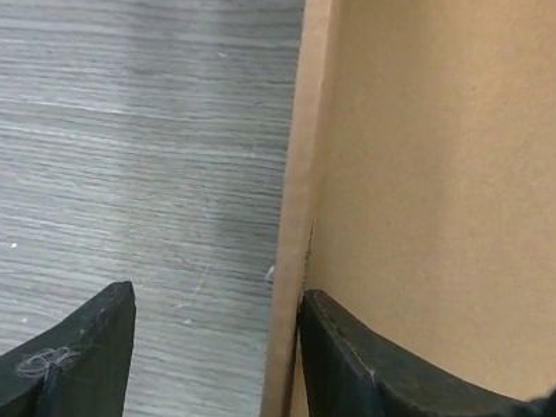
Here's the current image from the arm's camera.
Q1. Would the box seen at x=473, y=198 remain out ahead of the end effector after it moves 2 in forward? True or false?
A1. False

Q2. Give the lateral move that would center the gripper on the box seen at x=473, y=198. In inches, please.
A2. 3.2 in right.

